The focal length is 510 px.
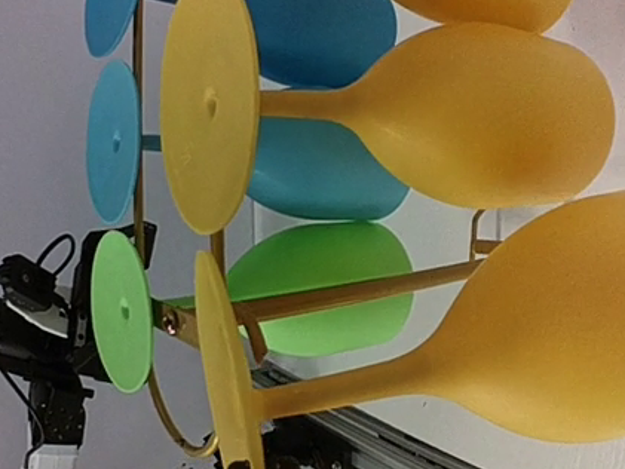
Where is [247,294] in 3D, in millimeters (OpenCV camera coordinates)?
(-34, 32, 268)

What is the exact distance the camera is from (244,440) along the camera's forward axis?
0.309ft

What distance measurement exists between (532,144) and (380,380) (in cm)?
10.7

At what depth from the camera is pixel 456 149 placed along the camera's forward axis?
0.167 meters

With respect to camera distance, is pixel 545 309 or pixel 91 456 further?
pixel 91 456

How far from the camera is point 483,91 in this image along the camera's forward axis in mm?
164

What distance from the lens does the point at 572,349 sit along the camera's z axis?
0.363ft

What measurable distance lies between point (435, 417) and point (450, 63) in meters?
0.452

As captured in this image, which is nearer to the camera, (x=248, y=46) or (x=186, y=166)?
(x=248, y=46)

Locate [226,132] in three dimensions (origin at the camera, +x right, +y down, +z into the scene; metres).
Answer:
(-0.022, -0.026, 0.127)

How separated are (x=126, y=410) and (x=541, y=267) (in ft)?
2.547

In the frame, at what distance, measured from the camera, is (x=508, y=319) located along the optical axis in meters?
0.120

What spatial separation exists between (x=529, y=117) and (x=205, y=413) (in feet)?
2.622

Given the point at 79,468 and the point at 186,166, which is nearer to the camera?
the point at 186,166

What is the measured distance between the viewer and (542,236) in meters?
0.130

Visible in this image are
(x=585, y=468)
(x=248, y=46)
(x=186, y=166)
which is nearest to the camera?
(x=248, y=46)

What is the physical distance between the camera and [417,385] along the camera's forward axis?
12.2cm

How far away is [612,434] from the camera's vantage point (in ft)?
0.371

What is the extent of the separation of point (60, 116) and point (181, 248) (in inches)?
11.08

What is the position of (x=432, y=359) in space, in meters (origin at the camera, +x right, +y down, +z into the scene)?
(0.030, 0.031, 0.123)

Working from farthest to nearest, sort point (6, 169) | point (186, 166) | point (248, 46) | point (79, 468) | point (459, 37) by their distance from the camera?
1. point (79, 468)
2. point (6, 169)
3. point (459, 37)
4. point (186, 166)
5. point (248, 46)

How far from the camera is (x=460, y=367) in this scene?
12.1 cm

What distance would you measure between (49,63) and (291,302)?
2.151ft
